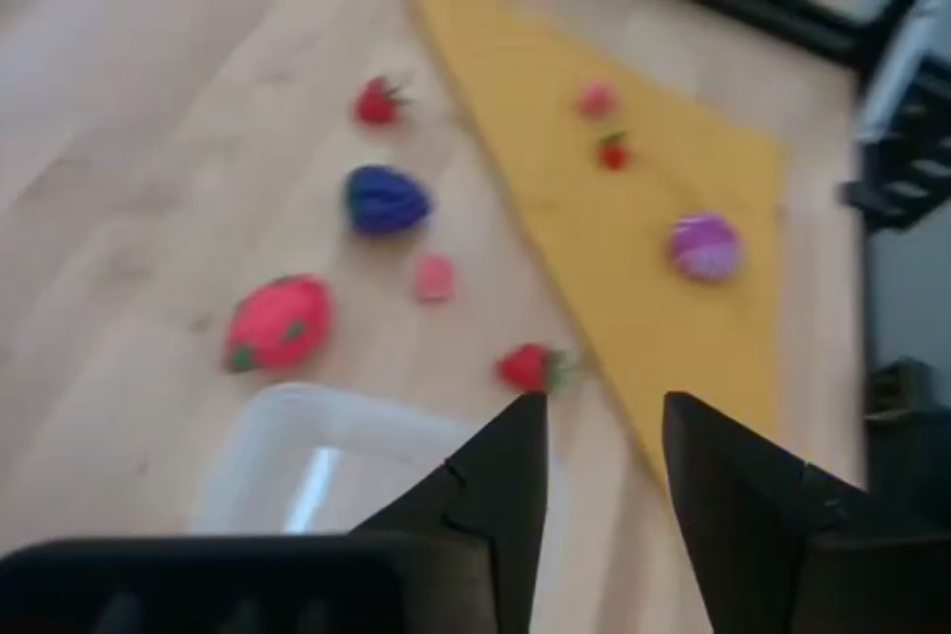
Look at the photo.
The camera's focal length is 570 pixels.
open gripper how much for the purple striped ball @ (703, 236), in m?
Just about 0.051 m.

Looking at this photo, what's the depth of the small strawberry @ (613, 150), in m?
I'd say 0.482 m.

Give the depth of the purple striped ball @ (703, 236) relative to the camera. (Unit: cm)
Looks like 43.8 cm.

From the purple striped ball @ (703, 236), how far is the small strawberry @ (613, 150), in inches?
Somewhere around 4.4 in.

